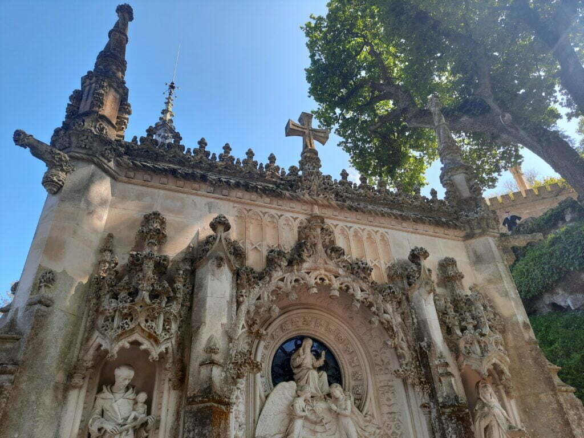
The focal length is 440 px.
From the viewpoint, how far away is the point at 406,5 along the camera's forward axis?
14.7 metres

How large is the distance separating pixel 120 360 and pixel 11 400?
1.40m

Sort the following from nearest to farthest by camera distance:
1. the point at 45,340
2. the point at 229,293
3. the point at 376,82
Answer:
the point at 45,340, the point at 229,293, the point at 376,82

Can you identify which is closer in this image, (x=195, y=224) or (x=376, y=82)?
(x=195, y=224)

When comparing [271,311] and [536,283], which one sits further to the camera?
[536,283]

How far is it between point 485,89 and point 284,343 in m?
11.0

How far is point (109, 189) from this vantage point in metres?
7.50

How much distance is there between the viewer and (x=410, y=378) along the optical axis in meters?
7.48

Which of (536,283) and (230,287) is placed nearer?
(230,287)

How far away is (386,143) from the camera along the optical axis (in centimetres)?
1731

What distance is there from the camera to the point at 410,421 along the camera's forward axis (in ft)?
24.1

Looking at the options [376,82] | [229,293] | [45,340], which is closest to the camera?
[45,340]

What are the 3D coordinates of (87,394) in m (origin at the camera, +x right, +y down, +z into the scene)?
(-2.65, 2.28, 5.75)

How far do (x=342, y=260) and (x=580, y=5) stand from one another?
36.0 feet

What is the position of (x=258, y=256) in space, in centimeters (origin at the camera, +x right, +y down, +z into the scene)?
(-61, 68, 794)

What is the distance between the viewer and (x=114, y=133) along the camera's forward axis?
816 cm

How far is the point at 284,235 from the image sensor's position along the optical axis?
27.7ft

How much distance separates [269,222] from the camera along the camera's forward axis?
334 inches

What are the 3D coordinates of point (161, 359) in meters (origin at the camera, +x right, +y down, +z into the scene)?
(-1.82, 1.95, 6.14)

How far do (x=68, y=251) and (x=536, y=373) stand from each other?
8223 millimetres

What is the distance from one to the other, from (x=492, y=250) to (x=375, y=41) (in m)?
10.4

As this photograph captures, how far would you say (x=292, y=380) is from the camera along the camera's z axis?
7.59 m

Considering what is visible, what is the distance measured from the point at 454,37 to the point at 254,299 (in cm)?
1201
